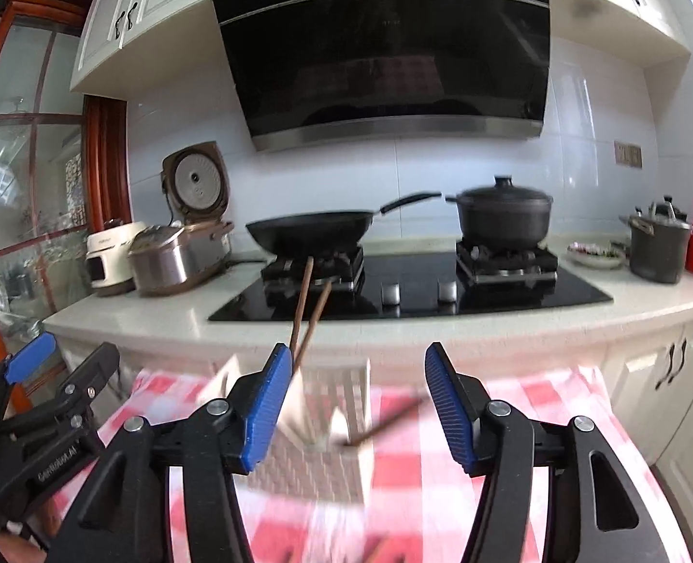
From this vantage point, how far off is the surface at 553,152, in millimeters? 779
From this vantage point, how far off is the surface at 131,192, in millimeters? 1060
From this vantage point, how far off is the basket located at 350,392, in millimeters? 287
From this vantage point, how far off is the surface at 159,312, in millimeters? 612
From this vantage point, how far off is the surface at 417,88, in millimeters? 668
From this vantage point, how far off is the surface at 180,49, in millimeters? 812
